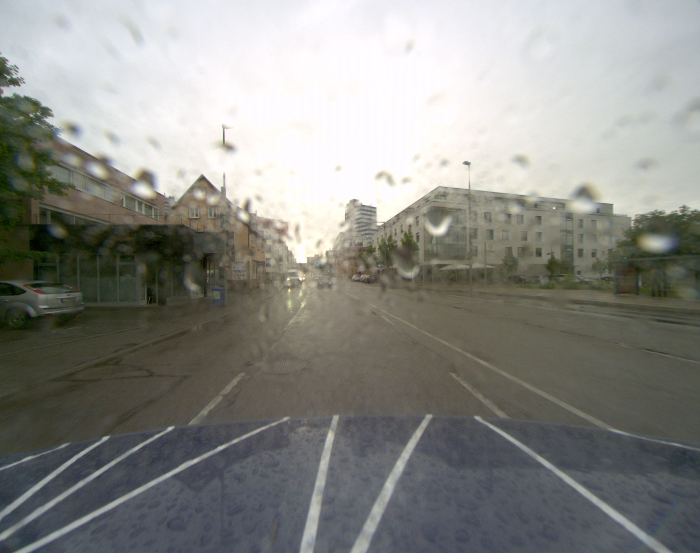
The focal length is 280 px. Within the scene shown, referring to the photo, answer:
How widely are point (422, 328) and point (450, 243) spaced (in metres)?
41.1

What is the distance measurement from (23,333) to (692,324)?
19.8m

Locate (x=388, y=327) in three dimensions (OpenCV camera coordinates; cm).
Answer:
(123, 166, 898)

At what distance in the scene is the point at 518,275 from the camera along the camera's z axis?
170 ft

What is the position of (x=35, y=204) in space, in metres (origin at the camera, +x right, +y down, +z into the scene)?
(-16.26, -3.70, 13.41)

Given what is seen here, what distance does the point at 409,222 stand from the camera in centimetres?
5603

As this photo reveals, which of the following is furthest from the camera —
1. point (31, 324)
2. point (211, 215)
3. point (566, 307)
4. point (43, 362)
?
point (211, 215)

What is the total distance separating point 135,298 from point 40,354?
31.2 feet

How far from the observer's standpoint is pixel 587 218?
58781 mm

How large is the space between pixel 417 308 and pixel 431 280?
3810 cm

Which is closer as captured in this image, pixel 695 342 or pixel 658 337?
pixel 695 342

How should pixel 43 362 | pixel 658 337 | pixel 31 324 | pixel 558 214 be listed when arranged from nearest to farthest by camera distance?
1. pixel 43 362
2. pixel 658 337
3. pixel 31 324
4. pixel 558 214

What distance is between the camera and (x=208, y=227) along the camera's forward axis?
2980 centimetres

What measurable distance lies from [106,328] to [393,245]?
163 feet

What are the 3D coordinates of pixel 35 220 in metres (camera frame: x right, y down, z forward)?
(-16.24, -2.87, 13.42)

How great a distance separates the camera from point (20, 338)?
7289mm

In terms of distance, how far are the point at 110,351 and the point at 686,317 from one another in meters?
17.4

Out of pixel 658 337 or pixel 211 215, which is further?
pixel 211 215

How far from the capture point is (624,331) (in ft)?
25.3

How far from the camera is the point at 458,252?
4974 cm

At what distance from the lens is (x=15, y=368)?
518cm

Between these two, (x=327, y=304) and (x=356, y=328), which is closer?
(x=356, y=328)

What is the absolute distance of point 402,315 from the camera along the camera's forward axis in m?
11.6
